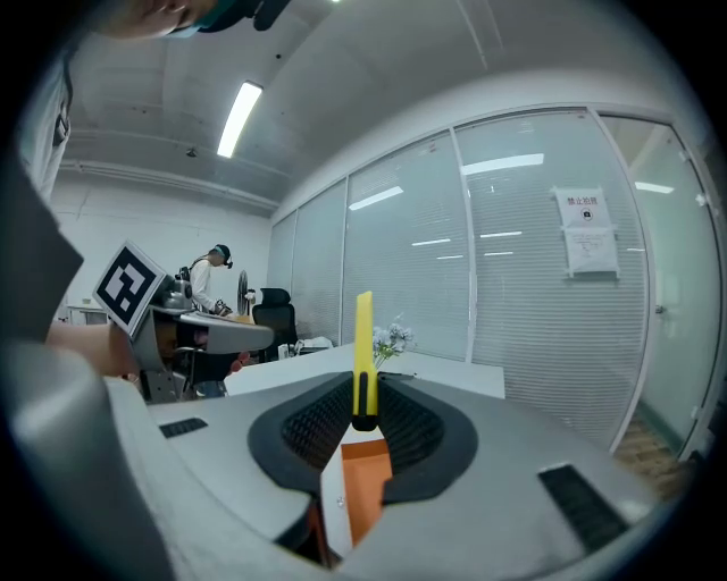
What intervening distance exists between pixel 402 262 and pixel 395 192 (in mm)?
603

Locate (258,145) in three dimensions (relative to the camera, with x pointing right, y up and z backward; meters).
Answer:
(-1.743, 2.374, -2.086)

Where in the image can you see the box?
[366, 482]

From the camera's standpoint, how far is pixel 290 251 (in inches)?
97.99

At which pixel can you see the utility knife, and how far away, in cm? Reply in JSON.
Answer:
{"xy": [364, 346], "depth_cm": 12.1}

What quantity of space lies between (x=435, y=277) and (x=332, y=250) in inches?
44.65

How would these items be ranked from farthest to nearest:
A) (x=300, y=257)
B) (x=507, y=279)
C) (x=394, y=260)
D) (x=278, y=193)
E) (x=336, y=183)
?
(x=278, y=193)
(x=300, y=257)
(x=336, y=183)
(x=394, y=260)
(x=507, y=279)

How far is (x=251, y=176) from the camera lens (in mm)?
2645

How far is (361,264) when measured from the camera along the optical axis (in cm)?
148.1

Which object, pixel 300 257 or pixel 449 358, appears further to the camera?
pixel 300 257

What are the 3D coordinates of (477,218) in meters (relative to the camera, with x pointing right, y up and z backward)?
(0.695, 0.420, -0.879)

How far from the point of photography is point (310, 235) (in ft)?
6.929

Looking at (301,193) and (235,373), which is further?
(301,193)

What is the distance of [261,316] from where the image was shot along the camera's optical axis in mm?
1347

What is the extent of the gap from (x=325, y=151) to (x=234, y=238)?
2.347 m

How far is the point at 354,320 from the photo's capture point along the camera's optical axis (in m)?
1.507

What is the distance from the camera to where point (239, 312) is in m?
2.559

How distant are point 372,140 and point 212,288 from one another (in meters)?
3.410

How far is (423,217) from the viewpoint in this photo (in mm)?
1117
